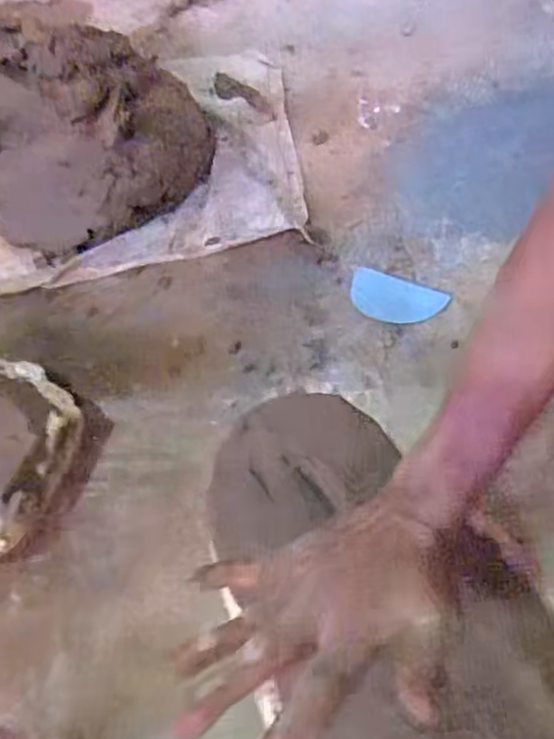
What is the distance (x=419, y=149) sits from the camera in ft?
2.695

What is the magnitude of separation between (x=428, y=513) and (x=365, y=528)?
4.0 cm

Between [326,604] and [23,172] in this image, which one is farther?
[23,172]

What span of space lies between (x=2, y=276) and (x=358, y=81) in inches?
22.14

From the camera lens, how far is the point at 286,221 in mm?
765

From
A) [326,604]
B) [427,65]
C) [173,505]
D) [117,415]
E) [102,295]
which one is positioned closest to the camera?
[326,604]

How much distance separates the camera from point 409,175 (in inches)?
31.20

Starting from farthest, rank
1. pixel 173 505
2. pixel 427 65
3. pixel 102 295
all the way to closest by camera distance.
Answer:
pixel 427 65, pixel 102 295, pixel 173 505

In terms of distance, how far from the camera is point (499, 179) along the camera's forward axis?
2.463ft

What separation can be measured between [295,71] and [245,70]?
79mm

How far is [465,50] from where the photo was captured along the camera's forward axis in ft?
2.984

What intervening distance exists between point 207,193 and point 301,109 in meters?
0.213

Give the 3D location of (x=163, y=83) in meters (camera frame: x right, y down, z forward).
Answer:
(-0.138, -0.376, 0.842)

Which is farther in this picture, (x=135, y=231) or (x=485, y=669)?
(x=135, y=231)

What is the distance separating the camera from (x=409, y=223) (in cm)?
74.4

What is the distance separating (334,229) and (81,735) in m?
0.543

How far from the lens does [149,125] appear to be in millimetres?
808

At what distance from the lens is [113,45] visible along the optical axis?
2.542 feet

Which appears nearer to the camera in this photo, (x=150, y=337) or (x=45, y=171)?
(x=150, y=337)

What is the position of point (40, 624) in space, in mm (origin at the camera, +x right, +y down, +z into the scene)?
(-185, 205, 587)

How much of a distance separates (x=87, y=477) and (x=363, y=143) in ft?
1.772

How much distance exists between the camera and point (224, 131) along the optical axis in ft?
2.921

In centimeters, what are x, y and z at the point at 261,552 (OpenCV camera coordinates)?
(-0.5, 12.8, 47.7)
